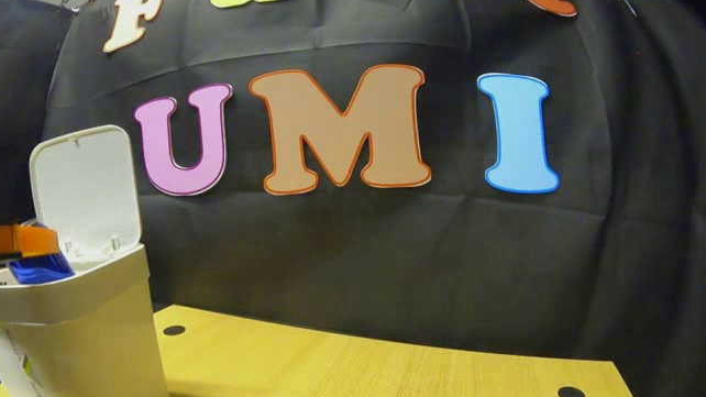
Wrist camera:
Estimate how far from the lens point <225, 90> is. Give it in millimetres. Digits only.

769

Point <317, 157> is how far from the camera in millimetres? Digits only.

732

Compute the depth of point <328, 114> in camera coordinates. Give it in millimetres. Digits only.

727

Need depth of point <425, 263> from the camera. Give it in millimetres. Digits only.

694

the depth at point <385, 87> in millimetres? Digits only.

704

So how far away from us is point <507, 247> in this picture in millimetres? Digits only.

660

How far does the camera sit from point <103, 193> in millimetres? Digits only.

377

